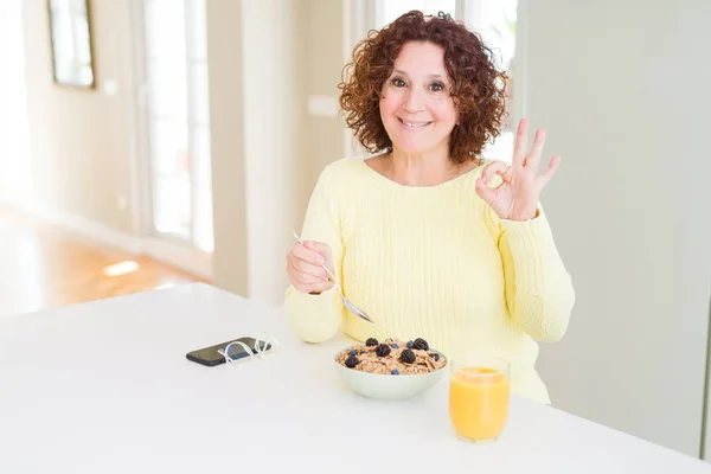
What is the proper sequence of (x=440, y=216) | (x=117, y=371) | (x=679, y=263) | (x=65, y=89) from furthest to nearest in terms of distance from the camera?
(x=65, y=89) > (x=679, y=263) > (x=440, y=216) > (x=117, y=371)

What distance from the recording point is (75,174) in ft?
19.9

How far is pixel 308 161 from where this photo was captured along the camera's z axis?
3.96 metres

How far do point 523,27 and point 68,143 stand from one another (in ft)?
14.0

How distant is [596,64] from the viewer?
252cm

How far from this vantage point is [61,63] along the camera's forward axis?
19.6 feet

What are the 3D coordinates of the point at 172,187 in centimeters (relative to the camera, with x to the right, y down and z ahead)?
(-113, -30, 521)

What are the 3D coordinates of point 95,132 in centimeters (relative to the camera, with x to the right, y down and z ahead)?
(-175, -71, 567)

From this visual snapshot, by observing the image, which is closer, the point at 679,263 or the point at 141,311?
the point at 141,311

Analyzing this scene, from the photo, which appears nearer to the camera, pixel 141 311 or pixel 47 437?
pixel 47 437

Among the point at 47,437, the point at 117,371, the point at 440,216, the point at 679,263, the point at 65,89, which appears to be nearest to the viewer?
the point at 47,437

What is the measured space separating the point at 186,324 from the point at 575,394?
149 cm

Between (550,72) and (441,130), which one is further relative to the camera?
(550,72)

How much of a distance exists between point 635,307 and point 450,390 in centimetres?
150

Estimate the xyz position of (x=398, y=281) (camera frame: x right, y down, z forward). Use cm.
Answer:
(9, 9, 171)

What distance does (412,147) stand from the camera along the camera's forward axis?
1.74 m

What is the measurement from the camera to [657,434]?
8.18 feet

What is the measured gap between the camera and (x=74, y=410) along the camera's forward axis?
129cm

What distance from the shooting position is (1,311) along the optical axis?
434 cm

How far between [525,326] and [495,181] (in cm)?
30

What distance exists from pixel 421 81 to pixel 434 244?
0.34m

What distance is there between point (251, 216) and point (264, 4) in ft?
3.13

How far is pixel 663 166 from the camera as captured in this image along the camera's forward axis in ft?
7.83
